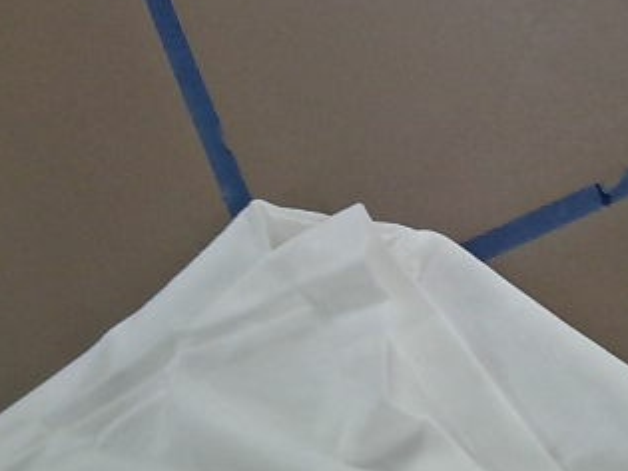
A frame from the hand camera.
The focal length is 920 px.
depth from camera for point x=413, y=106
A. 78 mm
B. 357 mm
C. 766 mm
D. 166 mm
B
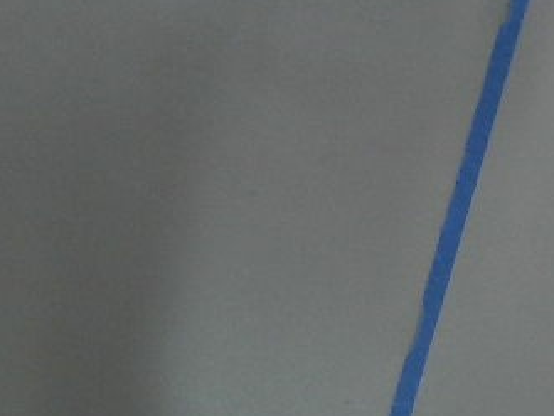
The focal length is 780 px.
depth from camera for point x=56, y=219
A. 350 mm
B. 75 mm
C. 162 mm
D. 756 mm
A
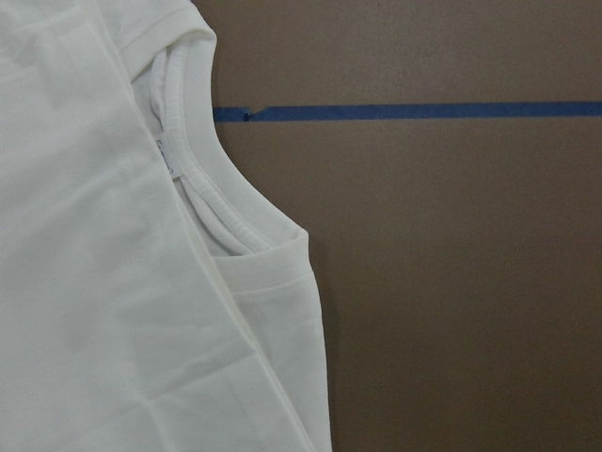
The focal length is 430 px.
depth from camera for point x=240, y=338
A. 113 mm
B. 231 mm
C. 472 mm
B
